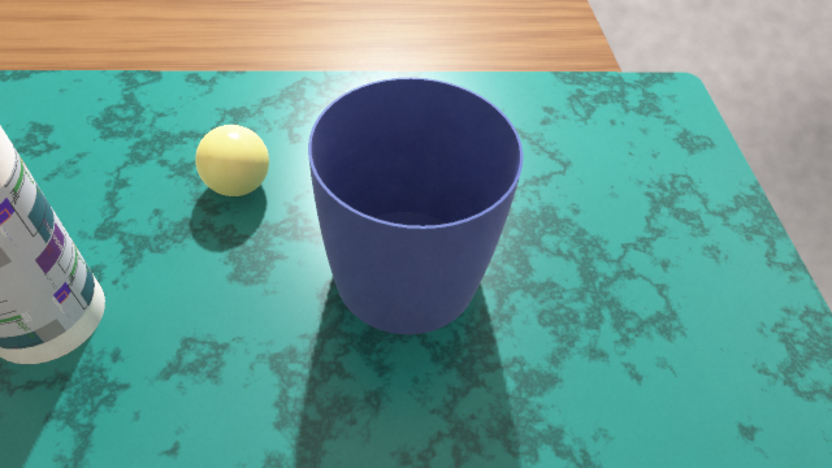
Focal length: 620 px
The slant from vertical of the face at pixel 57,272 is 0°.
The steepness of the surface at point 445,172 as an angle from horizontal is 85°.
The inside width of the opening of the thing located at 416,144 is 87mm.
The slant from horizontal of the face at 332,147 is 88°.
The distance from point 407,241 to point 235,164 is 137mm.
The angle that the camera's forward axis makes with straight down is 38°.
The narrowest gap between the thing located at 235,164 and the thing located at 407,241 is 54mm.
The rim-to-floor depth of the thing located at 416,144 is 88mm.
